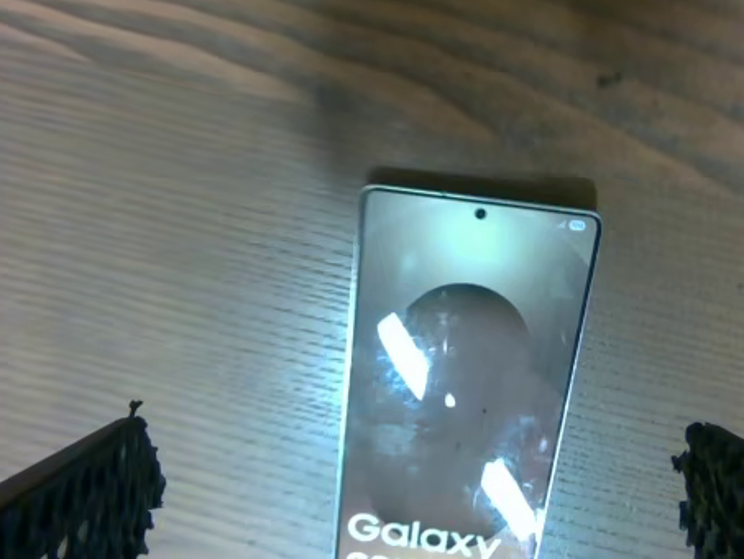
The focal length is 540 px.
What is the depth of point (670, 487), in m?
0.202
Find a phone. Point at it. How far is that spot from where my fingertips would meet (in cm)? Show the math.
Where the fingertips would meet: pixel (427, 453), depth: about 9.5 cm
Phone: pixel (473, 263), depth: about 17.4 cm
Forward = object depth - fingertip depth = 17.4 - 9.5 = 7.9 cm
Right of the fingertips: about 1.4 cm
Down from the fingertips: about -3.4 cm
Straight-line distance = sqrt(forward^2 + right^2 + down^2) = sqrt(7.9^2 + 1.4^2 + (-3.4)^2) = 8.7 cm
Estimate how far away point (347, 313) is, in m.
0.191
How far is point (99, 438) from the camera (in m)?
0.081
